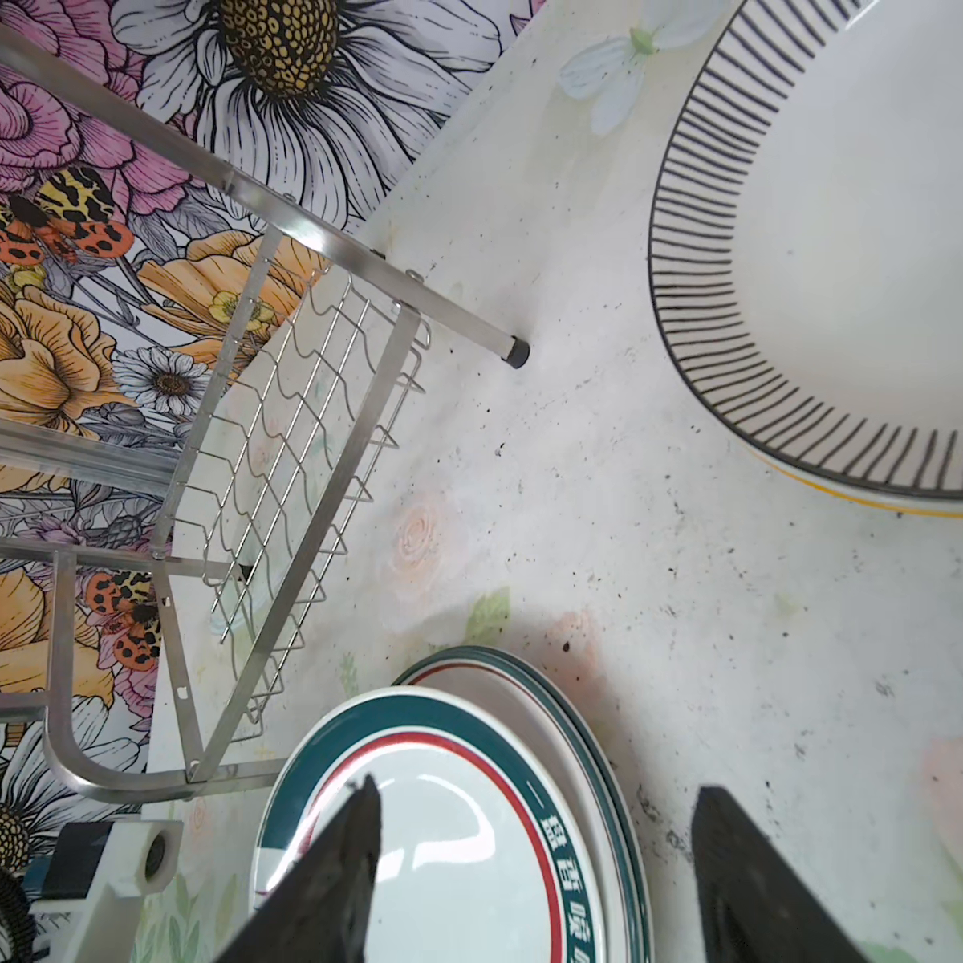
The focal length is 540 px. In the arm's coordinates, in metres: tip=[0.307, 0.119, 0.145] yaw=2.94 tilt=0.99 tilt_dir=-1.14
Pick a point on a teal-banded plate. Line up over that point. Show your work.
Teal-banded plate: pixel (484, 874)
Where the gripper would land: (789, 743)
Offset right in the image ≈ -0.130 m
Offset up in the image ≈ -0.058 m
Image right, in the arm's axes = (cos(yaw), sin(yaw)) = (cos(2.94), sin(2.94)) = (-0.980, 0.200)
Image up, in the arm's axes = (-sin(yaw), cos(yaw)) = (-0.200, -0.980)
Move = offset right * image right + offset up * image up = -0.130 * (-0.980, 0.200) + (-0.058) * (-0.200, -0.980) = (0.139, 0.031) m
Goal = tip + move = (0.307, 0.119) + (0.139, 0.031) = (0.446, 0.150) m
Distance to move = sqrt(0.139^2 + 0.031^2) = 0.142 m
Already lined up (within 0.02 m)? 0.142 >= 0.02, so no
